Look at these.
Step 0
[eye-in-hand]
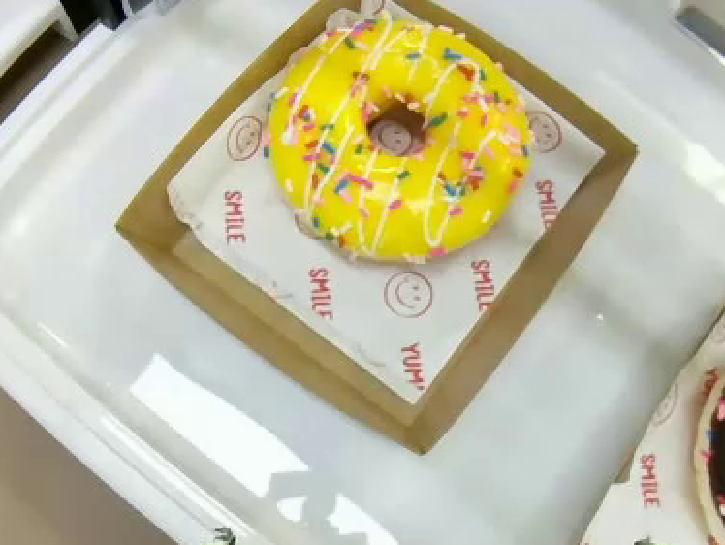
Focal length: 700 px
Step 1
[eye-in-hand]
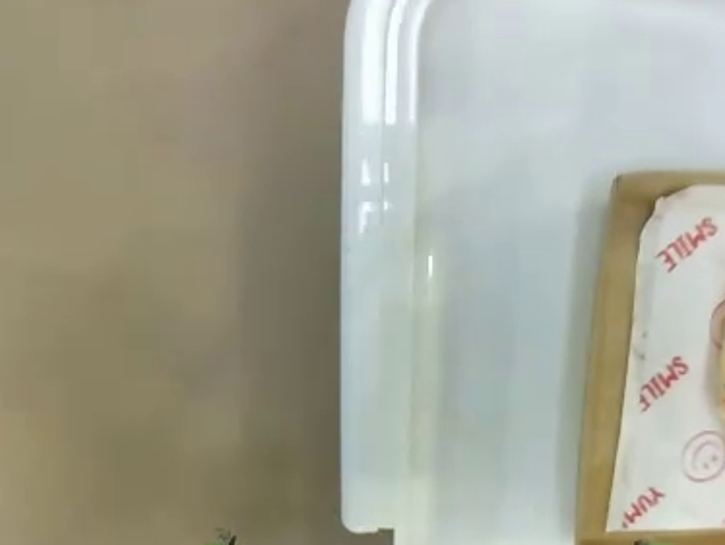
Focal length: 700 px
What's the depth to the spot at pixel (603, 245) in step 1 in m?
approx. 0.192 m
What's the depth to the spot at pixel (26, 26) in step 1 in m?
approx. 0.200 m
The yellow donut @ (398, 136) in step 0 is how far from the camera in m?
approx. 0.250 m
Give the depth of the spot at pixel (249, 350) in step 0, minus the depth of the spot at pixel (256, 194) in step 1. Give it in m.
0.041 m
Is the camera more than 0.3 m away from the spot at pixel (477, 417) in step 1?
no
